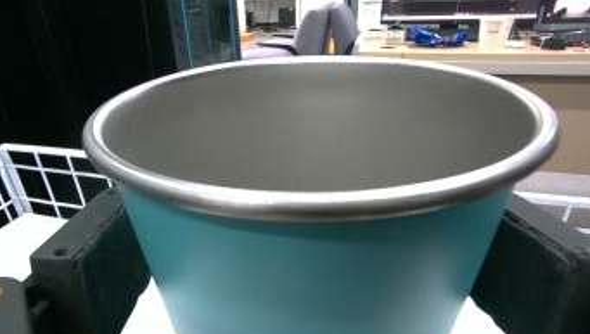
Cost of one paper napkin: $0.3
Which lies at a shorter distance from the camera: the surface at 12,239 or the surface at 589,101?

Looks like the surface at 12,239.

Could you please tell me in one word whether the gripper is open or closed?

Open

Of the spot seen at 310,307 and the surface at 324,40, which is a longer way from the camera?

My answer is the surface at 324,40.

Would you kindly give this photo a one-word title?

Cup

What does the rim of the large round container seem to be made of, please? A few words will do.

Shiny, silvery metal

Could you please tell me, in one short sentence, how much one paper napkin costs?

One paper napkin costs $0.3.

